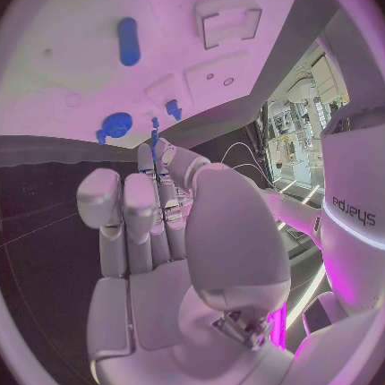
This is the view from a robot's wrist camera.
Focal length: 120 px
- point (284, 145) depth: 7.8 feet
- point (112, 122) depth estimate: 0.6 feet
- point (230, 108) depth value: 1.1 feet
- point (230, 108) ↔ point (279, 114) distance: 10.8 feet
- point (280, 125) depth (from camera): 8.2 feet
